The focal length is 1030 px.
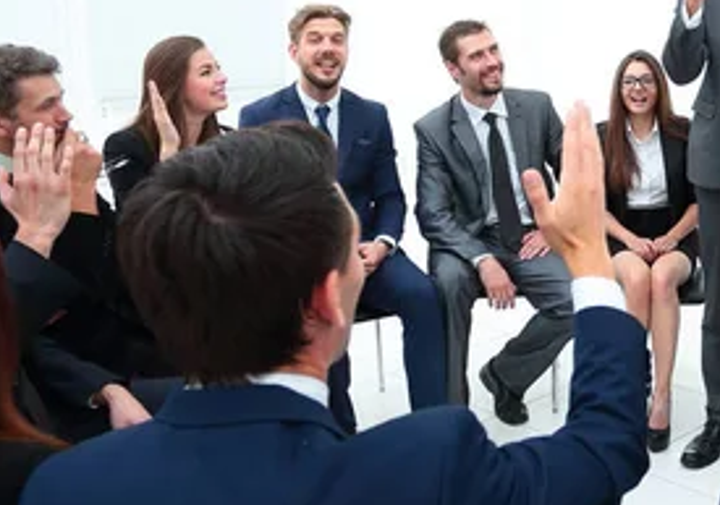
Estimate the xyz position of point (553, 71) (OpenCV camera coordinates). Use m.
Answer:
(1.14, -1.06, 5.96)

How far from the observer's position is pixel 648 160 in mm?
3708

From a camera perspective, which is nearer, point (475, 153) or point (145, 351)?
point (145, 351)

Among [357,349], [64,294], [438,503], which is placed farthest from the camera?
[357,349]

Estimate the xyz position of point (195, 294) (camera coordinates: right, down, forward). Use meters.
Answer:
(-0.16, 0.04, 1.04)

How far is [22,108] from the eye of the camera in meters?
2.67

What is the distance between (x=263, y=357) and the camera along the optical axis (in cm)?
104

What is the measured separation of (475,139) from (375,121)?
36 centimetres

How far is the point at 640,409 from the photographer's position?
1134 mm

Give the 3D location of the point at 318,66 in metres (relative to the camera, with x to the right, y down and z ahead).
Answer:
(-0.14, -0.63, 3.52)

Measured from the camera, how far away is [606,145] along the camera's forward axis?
147 inches

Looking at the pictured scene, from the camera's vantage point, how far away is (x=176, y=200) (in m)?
1.06

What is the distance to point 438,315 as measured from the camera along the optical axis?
130 inches

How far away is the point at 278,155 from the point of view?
1.09m

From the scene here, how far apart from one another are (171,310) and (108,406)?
1.45m

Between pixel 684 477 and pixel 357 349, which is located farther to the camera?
pixel 357 349

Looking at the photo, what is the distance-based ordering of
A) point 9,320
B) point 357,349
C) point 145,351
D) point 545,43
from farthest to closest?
point 545,43
point 357,349
point 145,351
point 9,320

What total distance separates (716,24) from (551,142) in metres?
0.88

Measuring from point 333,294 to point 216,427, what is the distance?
0.62ft

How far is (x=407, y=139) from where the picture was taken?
6110 mm

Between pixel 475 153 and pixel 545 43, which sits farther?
pixel 545 43

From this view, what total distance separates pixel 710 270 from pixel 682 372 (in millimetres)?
927

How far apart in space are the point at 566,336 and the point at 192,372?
8.53 ft
